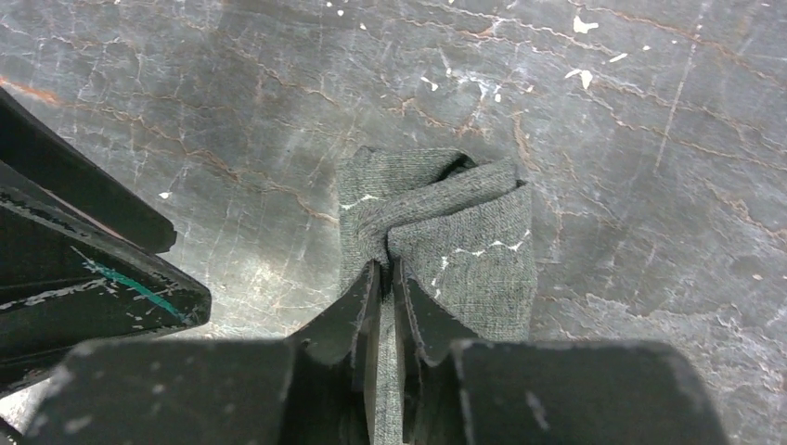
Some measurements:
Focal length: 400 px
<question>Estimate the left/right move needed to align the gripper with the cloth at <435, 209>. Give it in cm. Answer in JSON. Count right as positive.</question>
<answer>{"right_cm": 2.0}</answer>
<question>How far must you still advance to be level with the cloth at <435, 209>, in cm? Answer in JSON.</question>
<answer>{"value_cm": 3.1}</answer>
